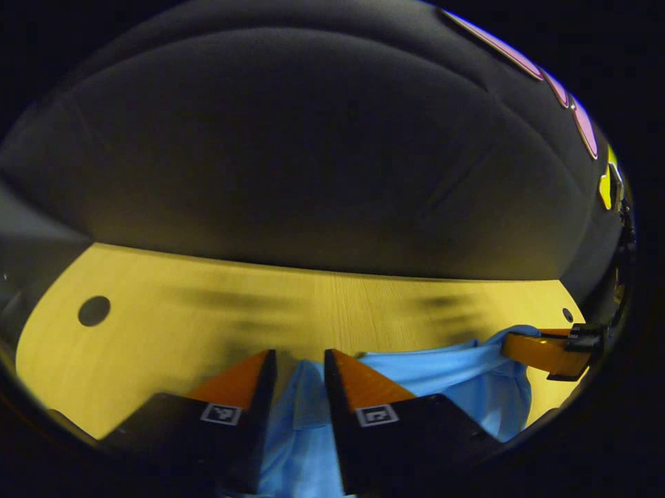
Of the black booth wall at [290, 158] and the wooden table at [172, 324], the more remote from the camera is the wooden table.
